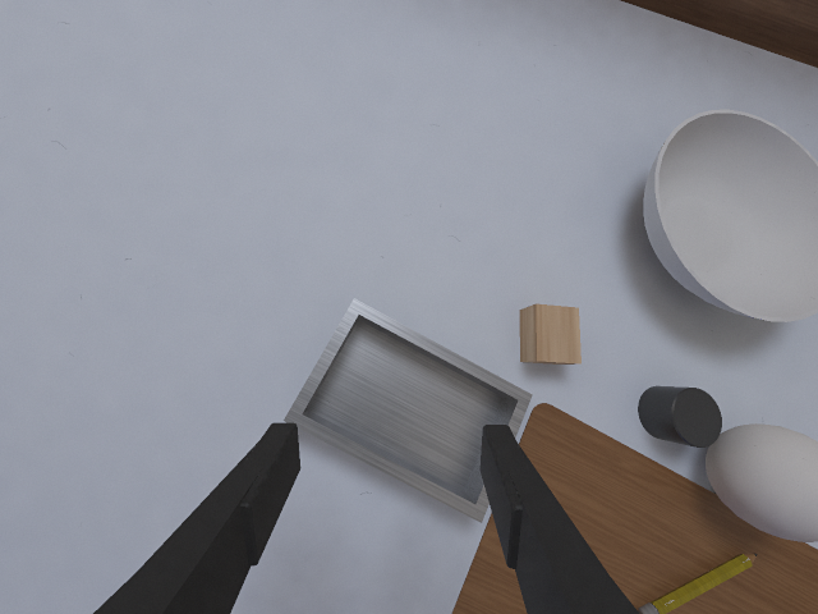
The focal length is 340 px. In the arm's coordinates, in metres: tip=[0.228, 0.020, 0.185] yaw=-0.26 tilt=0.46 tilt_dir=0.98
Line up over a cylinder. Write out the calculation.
Cylinder: at (680, 415)
Going straight down, the gripper lands at: (373, 411)
Gap right in the image ≈ 0.199 m
Gap up in the image ≈ -0.002 m
Image right, in the arm's axes = (cos(yaw), sin(yaw)) = (cos(-0.26), sin(-0.26)) = (0.966, -0.257)
Image up, in the arm's axes = (-sin(yaw), cos(yaw)) = (0.257, 0.966)
Move = gap right × image right + gap up × image up = 0.199 × (0.966, -0.257) + (-0.002) × (0.257, 0.966) = (0.192, -0.053) m
Goal = tip + move = (0.228, 0.020) + (0.192, -0.053) = (0.420, -0.033) m
Distance to move = √(0.192² + (-0.053)²) = 0.199 m
Lined up before the move (within 0.02 m)? 0.199 ≥ 0.02, so no
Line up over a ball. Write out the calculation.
Ball: at (768, 479)
Going straight down, the gripper lands at: (373, 411)
Gap right in the image ≈ 0.228 m
Gap up in the image ≈ -0.035 m
Image right, in the arm's axes = (cos(yaw), sin(yaw)) = (cos(-0.26), sin(-0.26)) = (0.966, -0.257)
Image up, in the arm's axes = (-sin(yaw), cos(yaw)) = (0.257, 0.966)
Move = gap right × image right + gap up × image up = 0.228 × (0.966, -0.257) + (-0.035) × (0.257, 0.966) = (0.211, -0.092) m
Goal = tip + move = (0.228, 0.020) + (0.211, -0.092) = (0.439, -0.072) m
Distance to move = √(0.211² + (-0.092)²) = 0.230 m
Lined up before the move (within 0.02 m)? 0.230 ≥ 0.02, so no
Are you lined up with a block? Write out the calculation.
Block: at (550, 334)
Going straight down, the gripper lands at: (373, 411)
Gap right in the image ≈ 0.114 m
Gap up in the image ≈ 0.050 m
Image right, in the arm's axes = (cos(yaw), sin(yaw)) = (cos(-0.26), sin(-0.26)) = (0.966, -0.257)
Image up, in the arm's axes = (-sin(yaw), cos(yaw)) = (0.257, 0.966)
Move = gap right × image right + gap up × image up = 0.114 × (0.966, -0.257) + 0.050 × (0.257, 0.966) = (0.123, 0.019) m
Goal = tip + move = (0.228, 0.020) + (0.123, 0.019) = (0.351, 0.039) m
Distance to move = √(0.123² + 0.019²) = 0.124 m
Lined up (within 0.02 m)? 0.124 ≥ 0.02, so no
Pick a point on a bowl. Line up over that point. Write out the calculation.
Bowl: at (736, 215)
Going straight down, the gripper lands at: (373, 411)
Gap right in the image ≈ 0.307 m
Gap up in the image ≈ 0.159 m
Image right, in the arm's axes = (cos(yaw), sin(yaw)) = (cos(-0.26), sin(-0.26)) = (0.966, -0.257)
Image up, in the arm's axes = (-sin(yaw), cos(yaw)) = (0.257, 0.966)
Move = gap right × image right + gap up × image up = 0.307 × (0.966, -0.257) + 0.159 × (0.257, 0.966) = (0.337, 0.075) m
Goal = tip + move = (0.228, 0.020) + (0.337, 0.075) = (0.565, 0.095) m
Distance to move = √(0.337² + 0.075²) = 0.345 m
Lined up before the move (within 0.02 m)? 0.345 ≥ 0.02, so no
